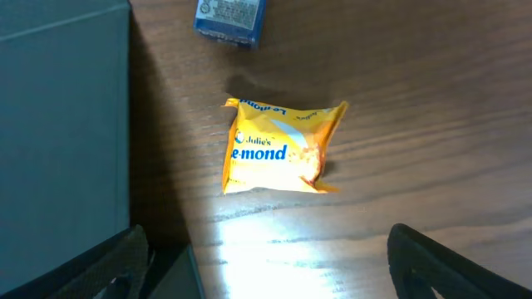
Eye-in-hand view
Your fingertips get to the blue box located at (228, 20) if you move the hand 2.1 centimetres left, 7.4 centimetres up and 9.9 centimetres forward.
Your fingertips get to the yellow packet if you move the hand 0.9 centimetres right, 1.5 centimetres up and 6.8 centimetres forward.
